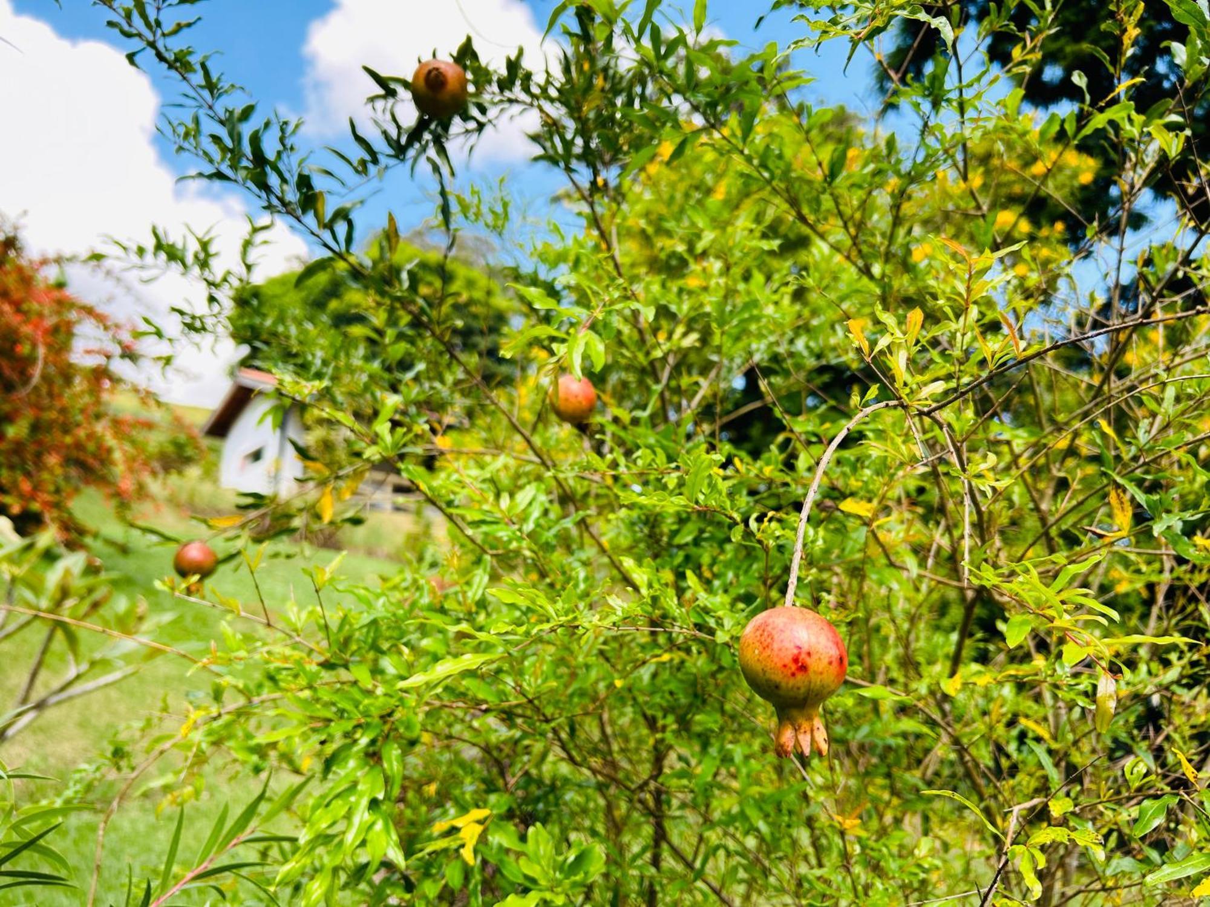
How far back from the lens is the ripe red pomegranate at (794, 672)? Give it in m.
The depth is 0.491 m.
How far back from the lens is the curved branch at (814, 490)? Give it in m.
The depth is 0.425 m.
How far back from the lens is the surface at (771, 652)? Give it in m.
The depth is 0.493 m.
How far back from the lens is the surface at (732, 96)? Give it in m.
The depth is 0.710 m.
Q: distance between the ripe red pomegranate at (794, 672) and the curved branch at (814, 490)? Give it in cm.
Just about 11.9 cm.
